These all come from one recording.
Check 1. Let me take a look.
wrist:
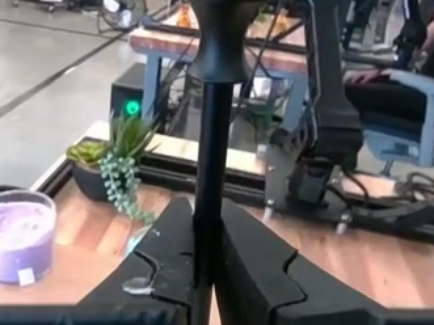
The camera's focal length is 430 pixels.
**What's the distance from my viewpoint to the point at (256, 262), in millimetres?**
about 74 millimetres

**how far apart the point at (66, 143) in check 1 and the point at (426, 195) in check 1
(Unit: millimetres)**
about 2168 millimetres

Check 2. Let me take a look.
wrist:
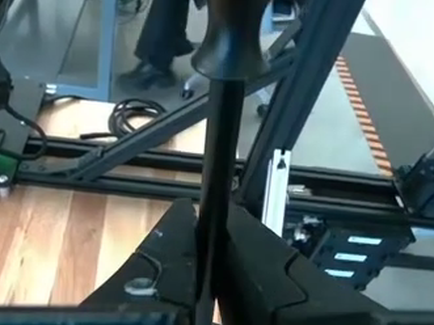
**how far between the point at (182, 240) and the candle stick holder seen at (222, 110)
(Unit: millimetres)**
about 26 millimetres

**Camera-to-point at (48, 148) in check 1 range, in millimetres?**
about 2412 millimetres

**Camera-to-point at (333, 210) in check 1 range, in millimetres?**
about 666 millimetres

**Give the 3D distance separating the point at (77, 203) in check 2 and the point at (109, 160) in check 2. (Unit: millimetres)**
about 69 millimetres

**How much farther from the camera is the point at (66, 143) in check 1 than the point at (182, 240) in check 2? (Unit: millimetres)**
2427 millimetres

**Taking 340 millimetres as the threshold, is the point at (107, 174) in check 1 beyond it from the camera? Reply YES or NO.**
YES

